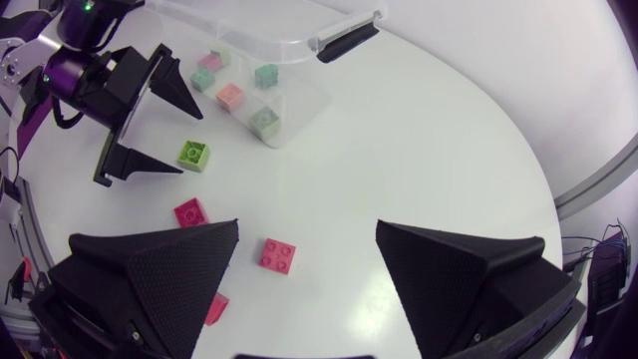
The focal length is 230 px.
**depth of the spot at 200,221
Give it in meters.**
~0.227 m

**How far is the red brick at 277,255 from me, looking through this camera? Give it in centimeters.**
~21.9 cm

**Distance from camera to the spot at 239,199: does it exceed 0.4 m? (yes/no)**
no

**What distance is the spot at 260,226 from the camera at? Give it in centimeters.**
~24.9 cm

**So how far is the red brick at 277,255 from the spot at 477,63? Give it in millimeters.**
~661 mm

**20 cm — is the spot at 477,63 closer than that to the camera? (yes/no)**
no

